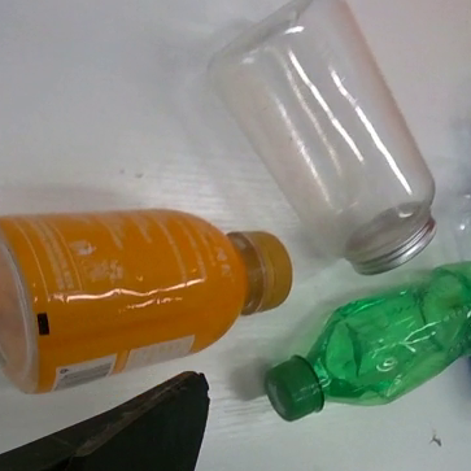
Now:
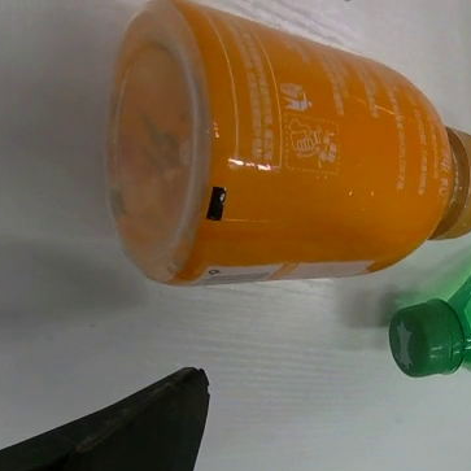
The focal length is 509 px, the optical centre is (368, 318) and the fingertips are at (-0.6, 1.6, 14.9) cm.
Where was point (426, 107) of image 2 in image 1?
[195, 224]
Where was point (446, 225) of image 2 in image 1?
[257, 296]
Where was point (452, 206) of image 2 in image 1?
[257, 282]
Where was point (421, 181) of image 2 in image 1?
[201, 271]
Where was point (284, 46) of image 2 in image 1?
[71, 220]
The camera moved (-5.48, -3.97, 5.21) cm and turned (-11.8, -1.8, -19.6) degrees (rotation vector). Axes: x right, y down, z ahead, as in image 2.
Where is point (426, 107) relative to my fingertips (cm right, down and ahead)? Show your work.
In image 1: (195, 224)
Lens distortion: small
Corrected for the turn = (195, 224) rotated by (11.8, 1.8, 19.6) degrees = (263, 58)
Parallax in x = 263 - 426 = -163 px
Pixels from centre = 263 - 368 = -105 px
Depth = (focal length * move right - pixels from centre * move ahead) / parallax = (509 * (-5.48) - (-105) * 5.21) / (-163) = (-2789.32 - (-547.05)) / (-163) = -2242.27 / (-163) = 13.8 cm
Right of the camera = (x - centre x) * depth / focal length = (426 - 368) * 13.8 / 509 = 1.6 cm
Down from the camera = (y - centre y) * depth / focal length = (107 - 318) * 13.8 / 509 = -5.7 cm
From the fingertips = (right, down, depth) - fingertips = (1.6, -5.7, 13.8) - (-0.6, 1.6, 14.9) = (2.2, -7.3, -1.1) cm
Between the fingers? no
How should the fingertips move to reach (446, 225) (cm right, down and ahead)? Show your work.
In image 1: (257, 296)
Lens distortion: small
Corrected for the turn = (257, 296) rotated by (11.8, 1.8, 19.6) degrees = (302, 156)
Parallax in x = 302 - 446 = -144 px
Pixels from centre = 302 - 368 = -66 px
Depth = (focal length * move right - pixels from centre * move ahead) / parallax = (509 * (-5.48) - (-66) * 5.21) / (-144) = (-2789.32 - (-343.86)) / (-144) = -2445.46 / (-144) = 17.0 cm
Right of the camera = (x - centre x) * depth / focal length = (446 - 368) * 17.0 / 509 = 2.6 cm
Down from the camera = (y - centre y) * depth / focal length = (225 - 318) * 17.0 / 509 = -3.1 cm
From the fingertips = (right, down, depth) - fingertips = (2.6, -3.1, 17.0) - (-0.6, 1.6, 14.9) = (3.2, -4.7, 2.1) cm
Between the fingers? no
